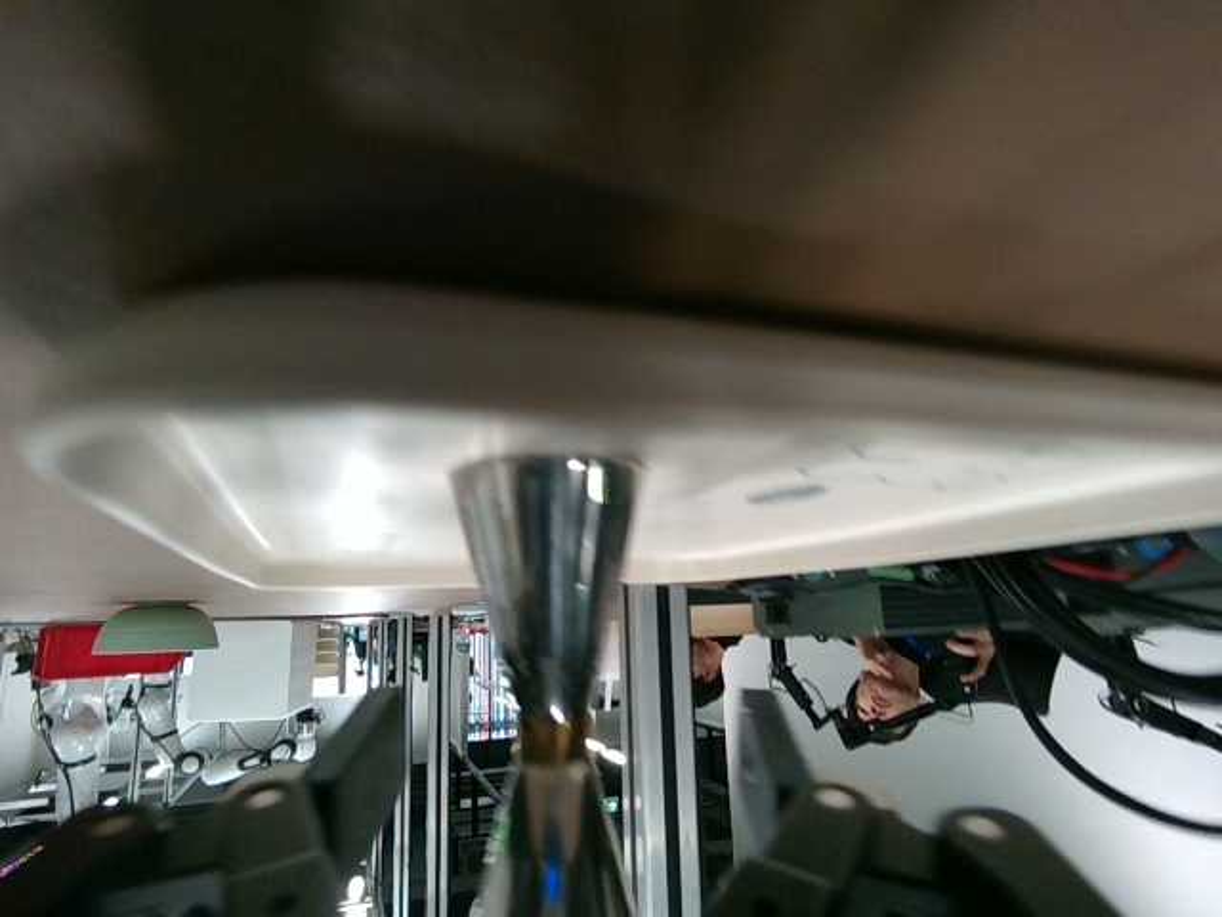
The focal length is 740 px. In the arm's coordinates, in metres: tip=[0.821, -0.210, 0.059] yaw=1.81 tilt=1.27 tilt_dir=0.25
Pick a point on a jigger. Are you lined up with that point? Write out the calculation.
Jigger: pixel (545, 554)
Going straight down, the gripper lands at: (559, 494)
Gap right in the picture: about 0.000 m
Gap up in the picture: about 0.036 m, after correcting for the viewing angle (in raw pixels, the point is below the landing spot)
Picture right, in the arm's axes = (cos(yaw), sin(yaw)) = (cos(1.81), sin(1.81)) = (-0.237, 0.972)
Picture up, in the arm's axes = (-sin(yaw), cos(yaw)) = (-0.972, -0.237)
Move = gap right * picture right + gap up * picture up = 0.000 * (-0.237, 0.972) + 0.036 * (-0.972, -0.237) = (-0.035, -0.009) m
Goal = tip + move = (0.821, -0.210) + (-0.035, -0.009) = (0.786, -0.219) m
Length of the move = sqrt((-0.035)^2 + (-0.009)^2) = 0.036 m
Lined up (within 0.02 m)? 0.036 >= 0.02, so no
